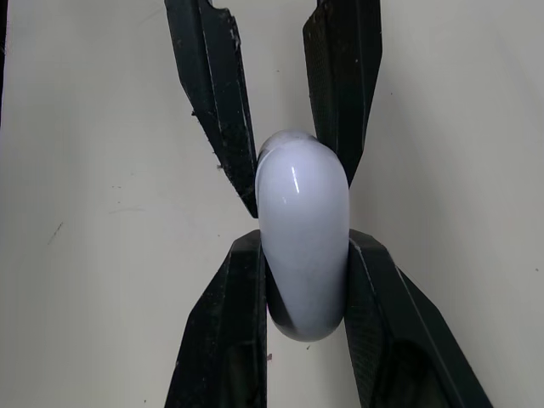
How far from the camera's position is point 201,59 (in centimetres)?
7.4

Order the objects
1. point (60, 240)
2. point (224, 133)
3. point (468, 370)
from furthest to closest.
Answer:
point (60, 240), point (224, 133), point (468, 370)

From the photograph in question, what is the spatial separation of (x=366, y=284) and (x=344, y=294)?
1.3cm

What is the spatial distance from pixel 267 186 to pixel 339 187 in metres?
0.01

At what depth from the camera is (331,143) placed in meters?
0.09

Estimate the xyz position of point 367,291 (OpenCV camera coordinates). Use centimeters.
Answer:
(1.9, 1.7, 6.5)

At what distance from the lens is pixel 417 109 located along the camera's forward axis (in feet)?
0.68

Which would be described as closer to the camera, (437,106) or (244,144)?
(244,144)

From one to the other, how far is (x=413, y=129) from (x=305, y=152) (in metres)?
0.16

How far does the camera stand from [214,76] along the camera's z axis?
74 millimetres

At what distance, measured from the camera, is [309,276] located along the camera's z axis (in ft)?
0.23

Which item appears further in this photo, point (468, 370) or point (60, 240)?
point (60, 240)

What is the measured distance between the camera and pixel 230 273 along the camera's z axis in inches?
2.71

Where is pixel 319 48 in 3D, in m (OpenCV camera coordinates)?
(0.012, -0.041, 0.086)

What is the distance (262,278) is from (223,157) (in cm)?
3.0

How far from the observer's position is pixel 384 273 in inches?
2.64

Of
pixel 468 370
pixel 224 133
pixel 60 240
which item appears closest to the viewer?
pixel 468 370

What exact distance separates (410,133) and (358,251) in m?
0.16

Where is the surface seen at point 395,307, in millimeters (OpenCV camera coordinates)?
(23, 19, 62)

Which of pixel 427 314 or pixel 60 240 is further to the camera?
pixel 60 240

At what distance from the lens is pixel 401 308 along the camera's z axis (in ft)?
0.20

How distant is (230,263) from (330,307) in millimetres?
25

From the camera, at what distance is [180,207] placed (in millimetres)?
202
